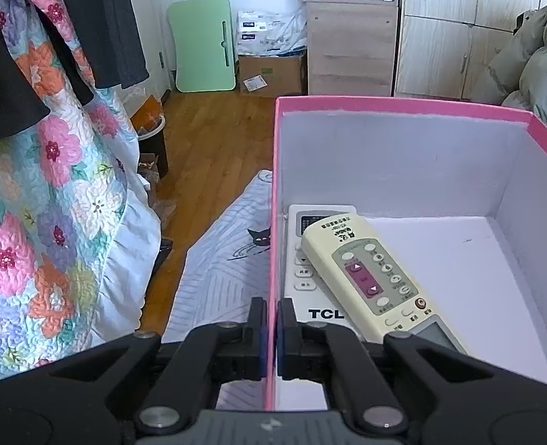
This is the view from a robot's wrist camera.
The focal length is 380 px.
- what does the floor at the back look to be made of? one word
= Wood
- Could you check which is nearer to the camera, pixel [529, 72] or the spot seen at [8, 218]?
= spot seen at [8, 218]
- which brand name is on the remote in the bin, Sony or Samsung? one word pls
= TCL
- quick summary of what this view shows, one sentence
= A black gripper is at the wall of a white bin with a pink rim holding two remote-like devices, with floral fabric hanging on the left and a wood floor and cabinets behind.
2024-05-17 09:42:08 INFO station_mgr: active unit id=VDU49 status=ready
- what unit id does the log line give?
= The unit id in the log is VDU49.
